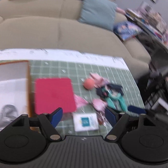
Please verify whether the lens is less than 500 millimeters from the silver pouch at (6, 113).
yes
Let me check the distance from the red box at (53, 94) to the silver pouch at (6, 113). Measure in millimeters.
approximately 204 millimeters
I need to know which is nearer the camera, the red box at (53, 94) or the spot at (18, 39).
the red box at (53, 94)
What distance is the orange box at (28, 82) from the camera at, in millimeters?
approximately 286 millimeters
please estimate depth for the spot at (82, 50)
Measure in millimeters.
approximately 663 millimeters
